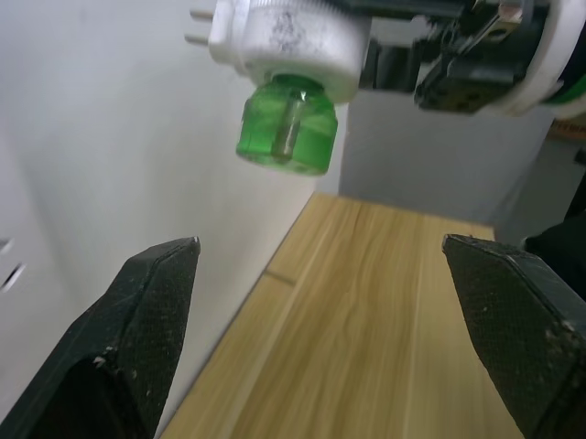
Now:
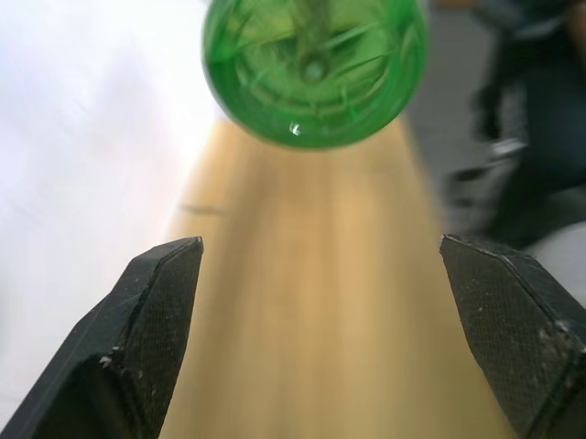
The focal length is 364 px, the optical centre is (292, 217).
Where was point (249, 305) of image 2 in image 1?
[295, 391]
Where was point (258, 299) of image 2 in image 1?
[305, 388]
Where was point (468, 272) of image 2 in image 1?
on the gripper
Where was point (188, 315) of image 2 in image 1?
on the gripper
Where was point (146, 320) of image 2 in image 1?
on the gripper
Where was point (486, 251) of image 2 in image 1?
on the gripper
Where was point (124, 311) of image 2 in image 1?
on the gripper
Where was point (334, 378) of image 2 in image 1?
out of view
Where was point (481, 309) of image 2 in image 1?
on the gripper
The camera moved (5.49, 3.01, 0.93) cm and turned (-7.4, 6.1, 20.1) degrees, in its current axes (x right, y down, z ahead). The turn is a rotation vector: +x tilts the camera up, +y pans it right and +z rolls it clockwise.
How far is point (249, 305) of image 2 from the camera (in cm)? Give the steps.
In image 1: (295, 391)
Lens distortion: small
Corrected for the turn = (295, 391) rotated by (7.4, -6.1, -20.1) degrees = (306, 332)
Disparity in x = 306 − 249 = 57 px
Pixels from centre = 306 − 292 = 14 px
Depth = (focal length × move right − pixels from centre × move ahead) ÷ disparity = (364 × 5.49 − 14 × 0.93) ÷ 57 = (1998.36 − 13.02) ÷ 57 = 1985.34 ÷ 57 = 34.8 cm
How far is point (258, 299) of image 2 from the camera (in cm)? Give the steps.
In image 1: (305, 388)
Lens distortion: small
Corrected for the turn = (305, 388) rotated by (7.4, -6.1, -20.1) degrees = (314, 326)
Disparity in x = 314 − 258 = 56 px
Pixels from centre = 314 − 292 = 22 px
Depth = (focal length × move right − pixels from centre × move ahead) ÷ disparity = (364 × 5.49 − 22 × 0.93) ÷ 56 = (1998.36 − 20.46) ÷ 56 = 1977.9 ÷ 56 = 35.3 cm
